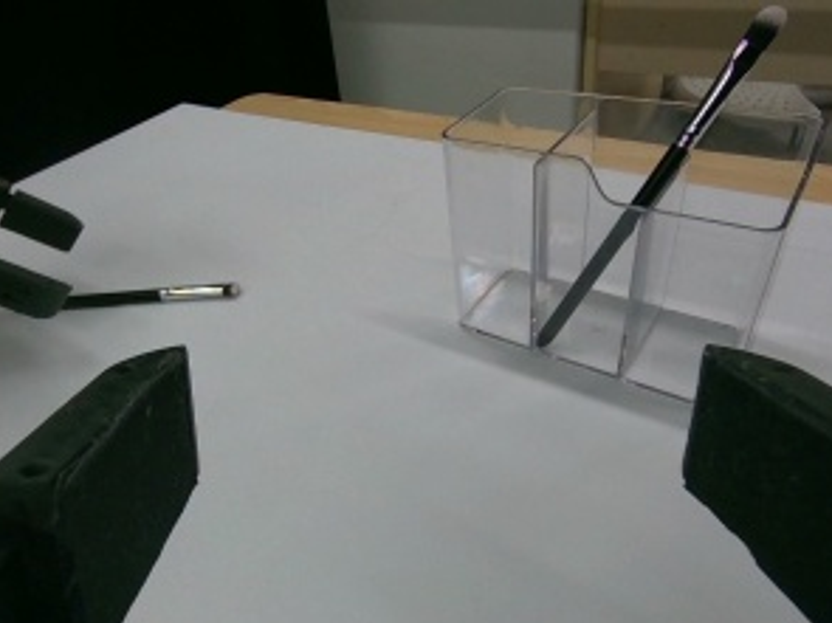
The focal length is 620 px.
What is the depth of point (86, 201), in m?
0.499
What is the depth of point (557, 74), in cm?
142.9
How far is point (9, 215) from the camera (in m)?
0.349
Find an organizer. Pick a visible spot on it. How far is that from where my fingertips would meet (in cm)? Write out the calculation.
Where the fingertips would meet: pixel (433, 373), depth ≈ 11.2 cm
Organizer: pixel (638, 325), depth ≈ 24.6 cm
Forward = object depth - fingertip depth = 24.6 - 11.2 = 13.4 cm
Right of the fingertips ≈ 9.3 cm
Down from the fingertips ≈ -1.1 cm
Distance = √(forward² + right² + down²) = √(13.4² + 9.3² + (-1.1)²) = 16.3 cm
